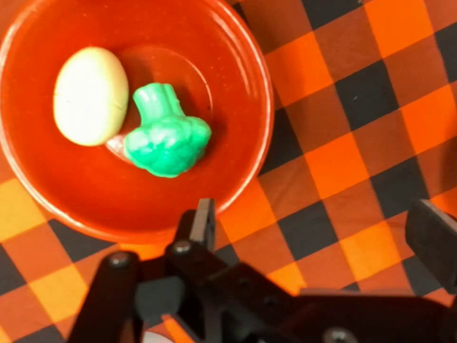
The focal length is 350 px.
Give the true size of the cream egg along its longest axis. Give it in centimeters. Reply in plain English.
Somewhere around 6.3 centimetres.
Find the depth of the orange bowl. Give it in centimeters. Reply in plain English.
Its depth is about 24.4 centimetres.
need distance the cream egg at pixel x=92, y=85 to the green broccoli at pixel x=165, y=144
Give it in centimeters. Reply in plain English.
Close to 6.0 centimetres.
